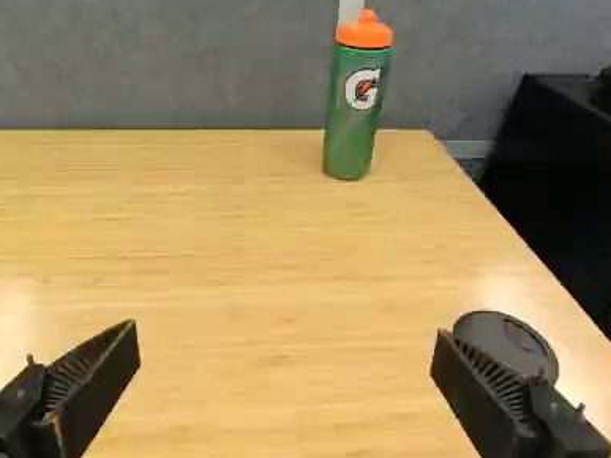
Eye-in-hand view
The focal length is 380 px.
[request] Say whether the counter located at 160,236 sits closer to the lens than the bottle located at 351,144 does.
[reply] yep
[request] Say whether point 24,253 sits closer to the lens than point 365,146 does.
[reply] yep
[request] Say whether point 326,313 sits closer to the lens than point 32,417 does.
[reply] nope
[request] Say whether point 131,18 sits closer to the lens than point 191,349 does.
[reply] nope
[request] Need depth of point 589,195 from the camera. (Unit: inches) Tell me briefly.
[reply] 23.4 inches or so.
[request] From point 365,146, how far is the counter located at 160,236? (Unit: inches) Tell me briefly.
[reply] Approximately 12.3 inches.
